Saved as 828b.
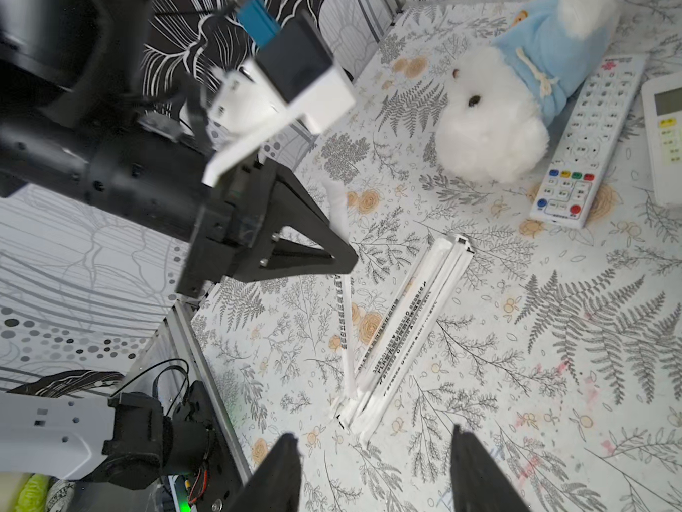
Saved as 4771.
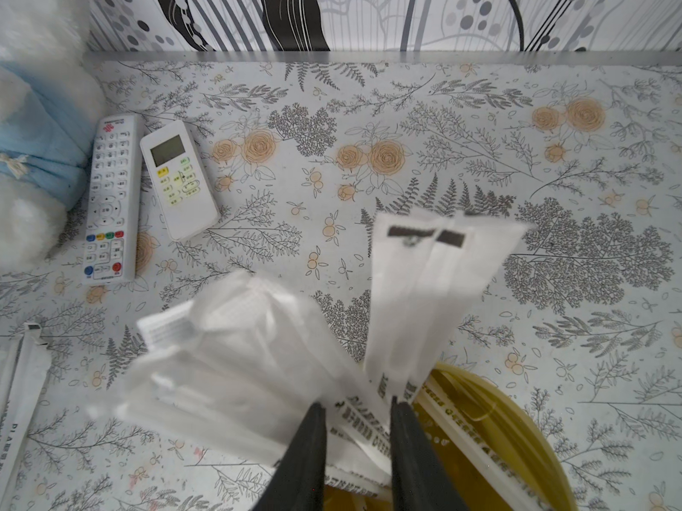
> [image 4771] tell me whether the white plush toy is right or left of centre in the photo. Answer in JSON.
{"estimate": "left"}
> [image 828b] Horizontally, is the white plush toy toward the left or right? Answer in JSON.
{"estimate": "right"}
